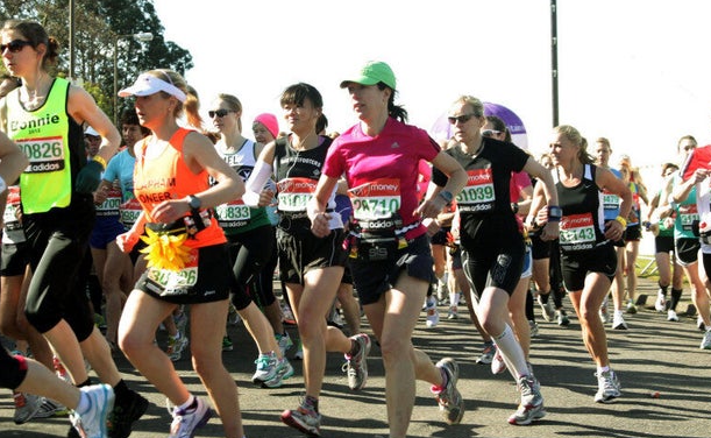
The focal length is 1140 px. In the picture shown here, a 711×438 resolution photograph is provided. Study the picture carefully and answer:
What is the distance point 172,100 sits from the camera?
591cm

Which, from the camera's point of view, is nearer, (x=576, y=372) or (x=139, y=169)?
(x=139, y=169)

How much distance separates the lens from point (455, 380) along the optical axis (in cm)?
705

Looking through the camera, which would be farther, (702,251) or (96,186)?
(702,251)

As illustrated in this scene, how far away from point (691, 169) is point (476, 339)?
469 centimetres

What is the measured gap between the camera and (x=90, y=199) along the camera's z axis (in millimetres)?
6577

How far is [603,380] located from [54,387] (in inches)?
174

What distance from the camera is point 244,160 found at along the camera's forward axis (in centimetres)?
960

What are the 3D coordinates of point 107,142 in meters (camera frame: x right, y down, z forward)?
(-1.46, -0.45, 6.69)

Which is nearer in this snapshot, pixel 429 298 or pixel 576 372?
pixel 576 372

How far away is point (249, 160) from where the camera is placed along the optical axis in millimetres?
9613

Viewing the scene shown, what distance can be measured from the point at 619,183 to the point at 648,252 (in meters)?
23.8

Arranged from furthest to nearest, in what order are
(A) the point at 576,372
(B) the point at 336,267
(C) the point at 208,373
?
(A) the point at 576,372 → (B) the point at 336,267 → (C) the point at 208,373

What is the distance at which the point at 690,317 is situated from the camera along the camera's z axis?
16380mm

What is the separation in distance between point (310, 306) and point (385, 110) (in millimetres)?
1335

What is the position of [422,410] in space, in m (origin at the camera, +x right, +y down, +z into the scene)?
(0.46, 1.31, 7.80)

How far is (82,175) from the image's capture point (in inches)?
254

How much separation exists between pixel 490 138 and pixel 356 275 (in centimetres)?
246

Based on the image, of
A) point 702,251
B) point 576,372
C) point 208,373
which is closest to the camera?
point 208,373

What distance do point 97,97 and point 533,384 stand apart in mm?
37363

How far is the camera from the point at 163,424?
7081 millimetres

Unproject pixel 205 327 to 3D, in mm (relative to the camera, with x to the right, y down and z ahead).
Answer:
(-751, 545, 5684)

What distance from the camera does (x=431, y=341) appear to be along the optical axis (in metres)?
12.6
